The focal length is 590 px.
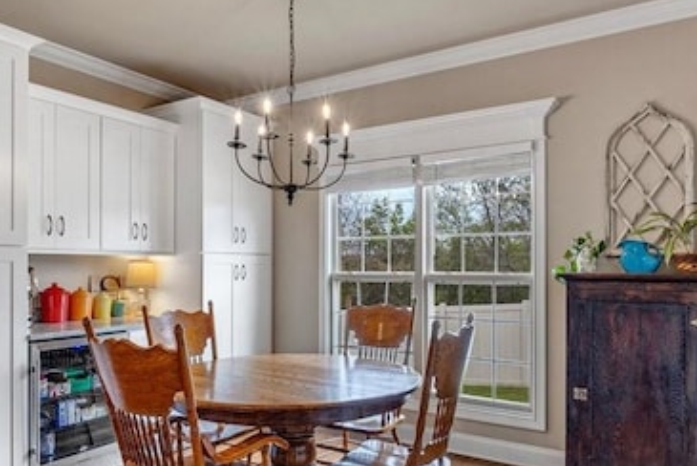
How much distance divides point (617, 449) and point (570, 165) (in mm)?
1615

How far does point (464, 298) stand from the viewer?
3974 millimetres

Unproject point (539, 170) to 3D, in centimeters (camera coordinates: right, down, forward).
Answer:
(116, -37, 363)

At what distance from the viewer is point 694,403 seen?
2712 mm

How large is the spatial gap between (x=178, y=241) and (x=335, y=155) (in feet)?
4.36

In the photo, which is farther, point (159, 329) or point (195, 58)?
point (195, 58)

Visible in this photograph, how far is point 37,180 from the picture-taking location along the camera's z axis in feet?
11.4

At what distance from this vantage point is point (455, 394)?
2.22 meters

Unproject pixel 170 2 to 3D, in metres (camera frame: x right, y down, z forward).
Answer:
(-0.97, -1.24, 3.25)

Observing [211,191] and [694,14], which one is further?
[211,191]

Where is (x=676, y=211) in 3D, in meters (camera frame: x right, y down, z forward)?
(1.75, -0.11, 3.19)

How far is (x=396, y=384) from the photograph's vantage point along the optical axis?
7.78 ft

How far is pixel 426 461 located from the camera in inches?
86.5

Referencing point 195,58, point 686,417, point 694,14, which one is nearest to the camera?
point 686,417

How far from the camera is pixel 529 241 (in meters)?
3.73

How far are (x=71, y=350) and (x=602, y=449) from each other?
2.95 m

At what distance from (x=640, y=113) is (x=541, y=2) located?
0.82 metres

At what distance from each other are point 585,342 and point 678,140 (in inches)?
47.9

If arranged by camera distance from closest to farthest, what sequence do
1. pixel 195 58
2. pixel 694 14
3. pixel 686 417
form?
pixel 686 417, pixel 694 14, pixel 195 58

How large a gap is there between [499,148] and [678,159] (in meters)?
0.99

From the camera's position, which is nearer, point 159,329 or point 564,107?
point 159,329

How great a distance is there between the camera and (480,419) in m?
3.77

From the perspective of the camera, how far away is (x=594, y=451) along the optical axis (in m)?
2.92
